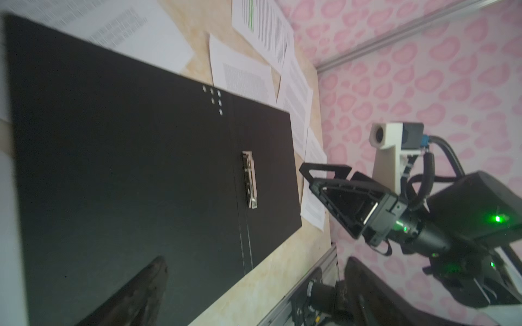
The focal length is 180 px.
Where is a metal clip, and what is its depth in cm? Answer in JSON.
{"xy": [249, 169], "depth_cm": 34.5}
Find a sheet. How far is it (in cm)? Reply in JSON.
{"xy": [240, 75], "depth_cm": 36.5}
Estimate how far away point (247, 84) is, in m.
0.38
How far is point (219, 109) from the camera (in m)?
0.31
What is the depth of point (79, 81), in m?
0.17
